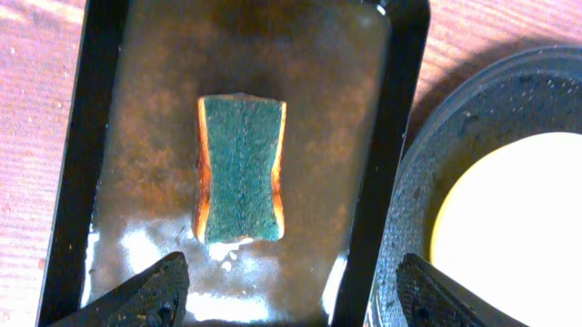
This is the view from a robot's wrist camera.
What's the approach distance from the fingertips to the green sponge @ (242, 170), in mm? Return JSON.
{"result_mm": 83}
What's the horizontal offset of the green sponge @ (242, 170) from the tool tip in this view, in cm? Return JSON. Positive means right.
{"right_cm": -2.9}
